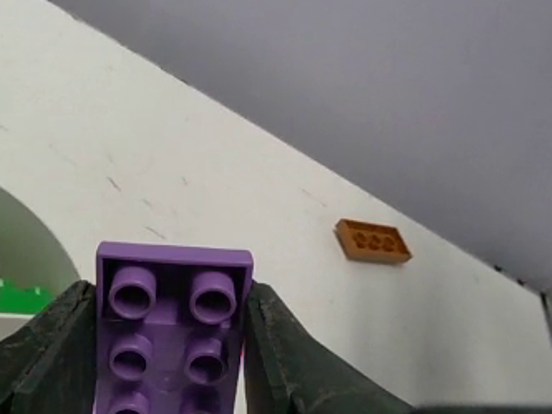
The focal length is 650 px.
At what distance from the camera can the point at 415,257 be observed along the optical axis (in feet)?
1.89

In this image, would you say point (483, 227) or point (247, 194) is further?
point (483, 227)

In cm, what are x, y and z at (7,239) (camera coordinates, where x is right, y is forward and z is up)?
(-10.6, 24.7, -1.3)

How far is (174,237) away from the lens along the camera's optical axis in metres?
0.42

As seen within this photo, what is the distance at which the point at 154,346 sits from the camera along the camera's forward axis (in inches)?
5.34

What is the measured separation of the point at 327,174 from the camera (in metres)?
0.59

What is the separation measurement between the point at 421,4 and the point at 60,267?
0.43 m

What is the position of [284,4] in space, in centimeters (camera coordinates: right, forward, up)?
(0.6, 57.2, 17.5)

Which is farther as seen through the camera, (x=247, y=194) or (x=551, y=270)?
(x=551, y=270)

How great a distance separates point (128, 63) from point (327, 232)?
21.3 cm

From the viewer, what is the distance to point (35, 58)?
46.6cm

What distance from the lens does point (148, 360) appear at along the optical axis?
132 millimetres

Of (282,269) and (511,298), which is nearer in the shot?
(282,269)

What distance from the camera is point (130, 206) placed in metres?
0.42

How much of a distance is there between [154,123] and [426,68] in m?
0.25

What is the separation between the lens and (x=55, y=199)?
0.39 meters

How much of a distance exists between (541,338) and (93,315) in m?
0.56
